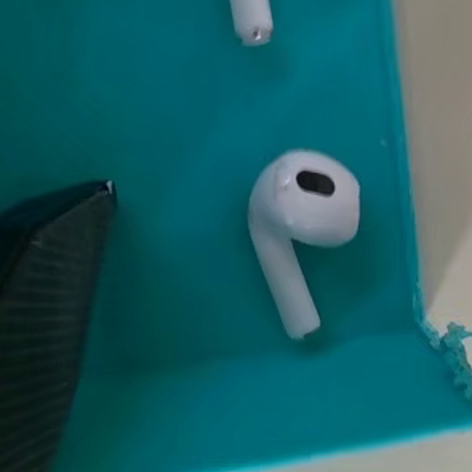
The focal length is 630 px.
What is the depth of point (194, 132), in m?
0.111
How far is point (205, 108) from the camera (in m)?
0.111
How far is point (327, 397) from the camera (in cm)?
10.0
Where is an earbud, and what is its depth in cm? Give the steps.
Position in the image: (304, 199)
Opposite edges: (272, 294), (326, 155)
Span in pixels = √((326 − 272)² + (294 − 155)²) = 149 px
True span ≈ 2.6 cm
Distance from the camera = focal length × true span ÷ span in pixels = 630 × 2.6 ÷ 149 = 11.0 cm
